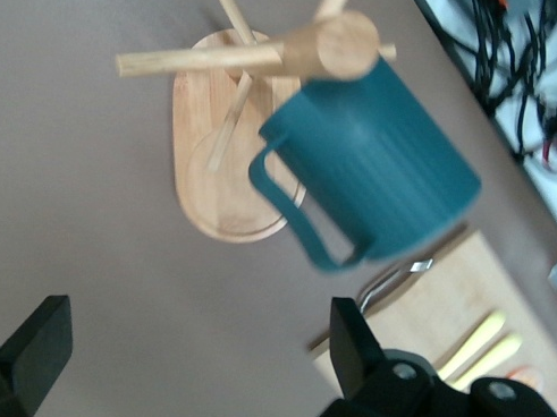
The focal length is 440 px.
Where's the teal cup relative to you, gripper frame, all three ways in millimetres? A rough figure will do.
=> Right by 73 mm, up by 66 mm, forward by 51 mm
